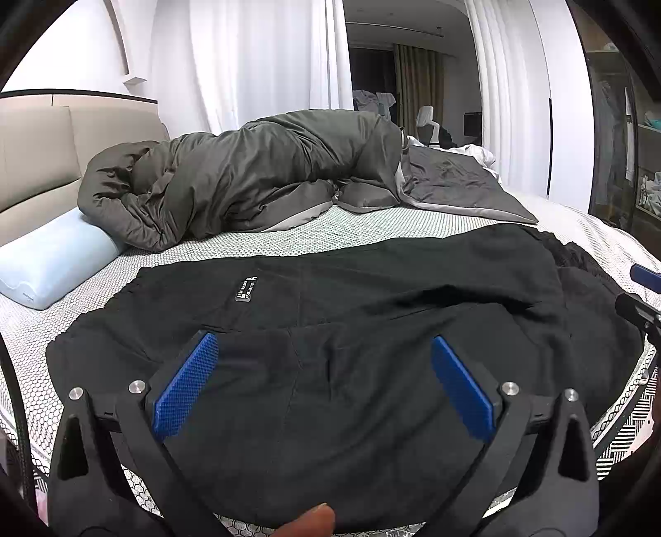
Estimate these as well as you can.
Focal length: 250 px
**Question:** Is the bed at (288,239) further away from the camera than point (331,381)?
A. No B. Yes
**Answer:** B. Yes

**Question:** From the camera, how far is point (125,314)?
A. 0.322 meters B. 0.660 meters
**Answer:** A. 0.322 meters

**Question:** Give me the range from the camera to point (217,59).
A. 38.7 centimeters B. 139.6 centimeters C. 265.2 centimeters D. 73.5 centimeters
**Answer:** B. 139.6 centimeters

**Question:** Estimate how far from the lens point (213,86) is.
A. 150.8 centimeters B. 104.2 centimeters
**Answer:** A. 150.8 centimeters

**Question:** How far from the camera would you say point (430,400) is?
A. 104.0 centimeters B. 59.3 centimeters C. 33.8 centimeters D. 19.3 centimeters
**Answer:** D. 19.3 centimeters

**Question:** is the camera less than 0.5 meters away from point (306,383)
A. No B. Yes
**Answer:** B. Yes

